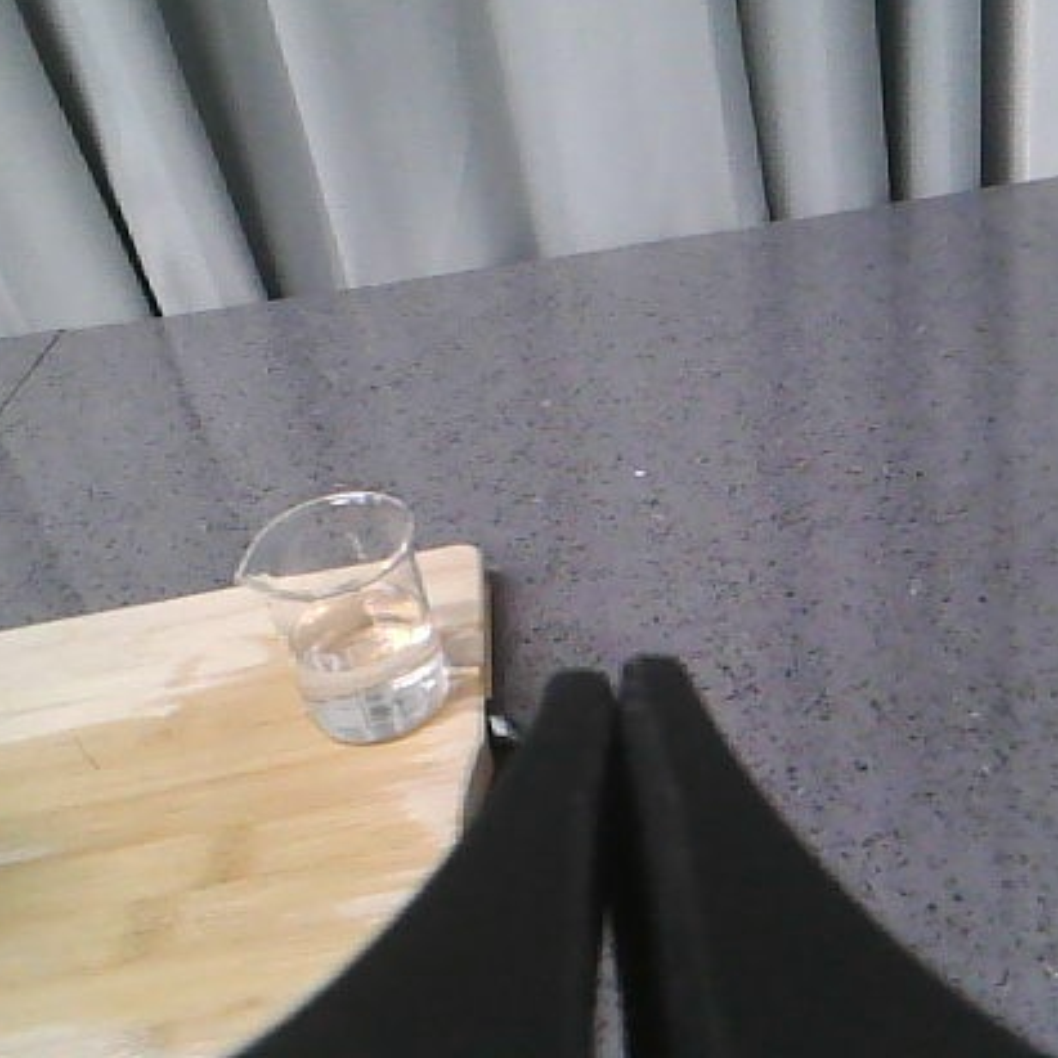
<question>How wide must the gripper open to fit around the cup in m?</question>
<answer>0.04 m</answer>
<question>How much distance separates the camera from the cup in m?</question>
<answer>0.37 m</answer>
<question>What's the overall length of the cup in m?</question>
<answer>0.08 m</answer>
